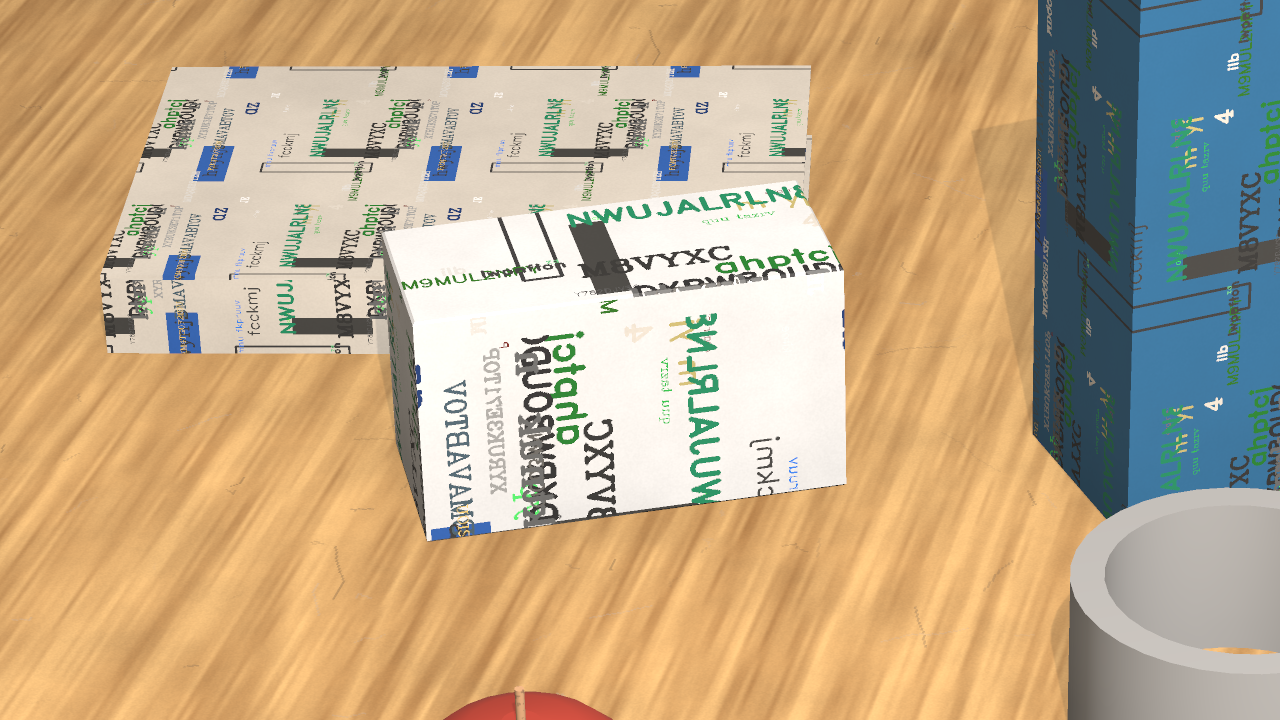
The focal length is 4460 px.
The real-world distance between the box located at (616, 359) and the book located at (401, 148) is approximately twenty-one centimetres.
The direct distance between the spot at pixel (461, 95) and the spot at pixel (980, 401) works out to twenty-four centimetres.
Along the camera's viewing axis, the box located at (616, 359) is one hundred thirty-three centimetres out.
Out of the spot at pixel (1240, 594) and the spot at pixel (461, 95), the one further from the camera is the spot at pixel (461, 95).
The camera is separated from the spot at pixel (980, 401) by one hundred forty-one centimetres.
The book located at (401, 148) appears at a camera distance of one hundred fifty-one centimetres.
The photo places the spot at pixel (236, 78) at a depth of one hundred fifty-six centimetres.
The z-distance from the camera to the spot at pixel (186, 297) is one hundred forty-four centimetres.
